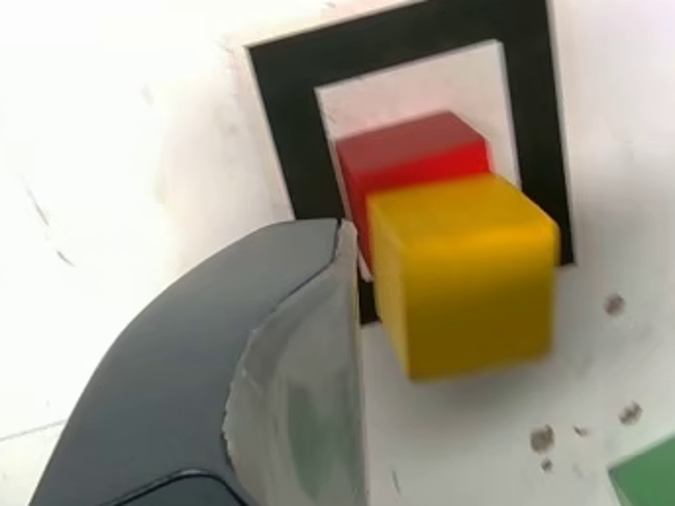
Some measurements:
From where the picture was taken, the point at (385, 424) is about 0.302 metres away.
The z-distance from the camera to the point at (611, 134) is 0.270 metres.
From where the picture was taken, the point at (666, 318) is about 0.304 metres away.
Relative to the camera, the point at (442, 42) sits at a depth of 0.249 metres.
